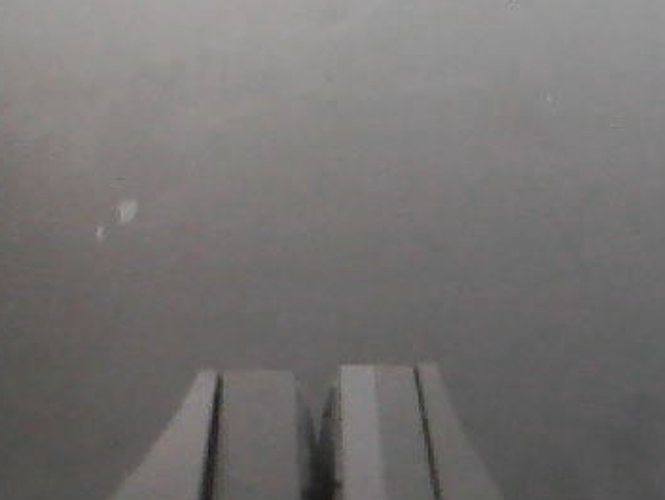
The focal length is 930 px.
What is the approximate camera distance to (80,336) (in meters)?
0.323

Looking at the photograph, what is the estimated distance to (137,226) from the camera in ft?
1.220

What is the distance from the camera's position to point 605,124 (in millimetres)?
426

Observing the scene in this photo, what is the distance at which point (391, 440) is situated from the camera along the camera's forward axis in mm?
100

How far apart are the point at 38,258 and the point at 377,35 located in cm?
23.2

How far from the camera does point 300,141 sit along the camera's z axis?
419mm

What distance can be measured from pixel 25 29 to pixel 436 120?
0.793 ft

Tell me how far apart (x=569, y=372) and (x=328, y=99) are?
196 mm

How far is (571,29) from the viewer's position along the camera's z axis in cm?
50.1

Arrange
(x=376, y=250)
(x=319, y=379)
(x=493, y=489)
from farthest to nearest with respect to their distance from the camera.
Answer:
(x=376, y=250) > (x=319, y=379) > (x=493, y=489)

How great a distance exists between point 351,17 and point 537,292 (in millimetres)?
241

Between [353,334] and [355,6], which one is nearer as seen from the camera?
[353,334]

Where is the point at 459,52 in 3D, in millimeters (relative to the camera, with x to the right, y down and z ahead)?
(66, -103, 483)

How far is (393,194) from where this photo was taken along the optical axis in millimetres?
386

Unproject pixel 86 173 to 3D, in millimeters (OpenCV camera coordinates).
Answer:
(-106, -33, 401)

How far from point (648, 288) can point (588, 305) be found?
2.5 cm

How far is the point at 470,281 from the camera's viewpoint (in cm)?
34.3

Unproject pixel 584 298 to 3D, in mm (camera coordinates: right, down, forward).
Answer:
(89, 17, 334)

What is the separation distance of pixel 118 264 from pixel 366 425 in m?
0.265

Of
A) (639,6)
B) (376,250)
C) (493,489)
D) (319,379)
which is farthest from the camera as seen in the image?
(639,6)

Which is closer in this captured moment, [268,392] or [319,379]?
[268,392]

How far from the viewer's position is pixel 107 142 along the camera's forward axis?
0.420m

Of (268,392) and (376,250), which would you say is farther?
(376,250)
